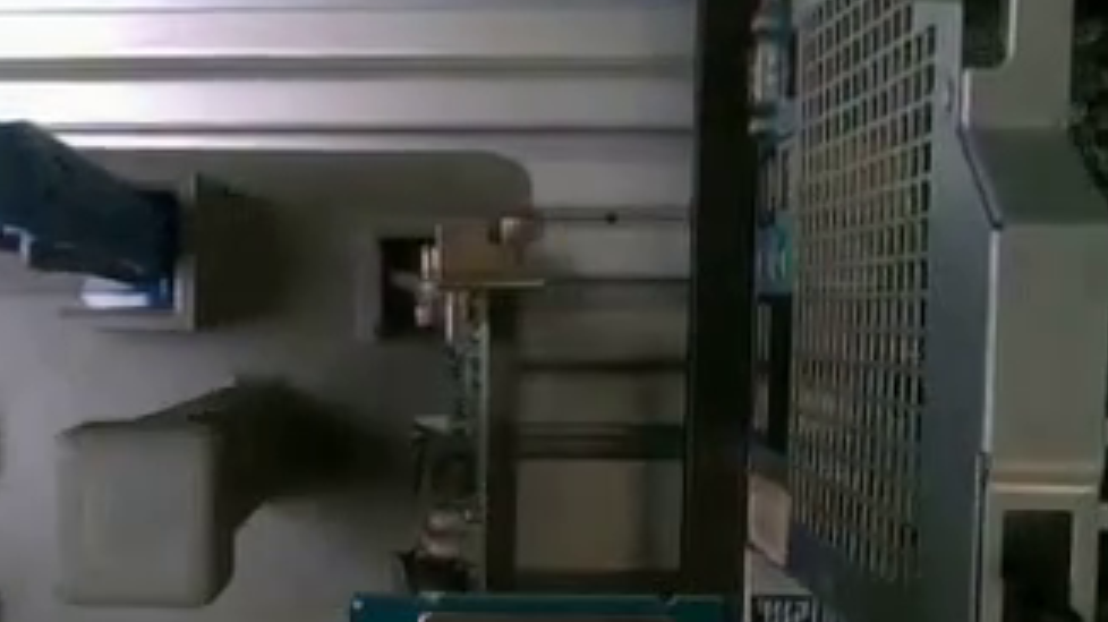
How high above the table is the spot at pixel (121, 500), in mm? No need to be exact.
143
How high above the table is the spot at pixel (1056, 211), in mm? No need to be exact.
168
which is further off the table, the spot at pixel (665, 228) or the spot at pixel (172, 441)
spot at pixel (172, 441)
